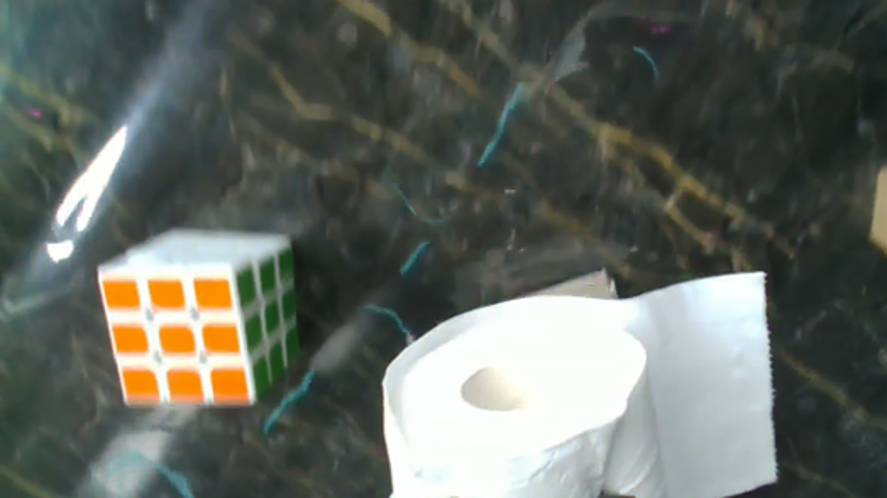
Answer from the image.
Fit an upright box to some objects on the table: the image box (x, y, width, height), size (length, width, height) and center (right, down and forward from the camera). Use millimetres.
rubik's cube: [98, 230, 200, 175], [59, 56, 54], [-94, 26, 335] mm

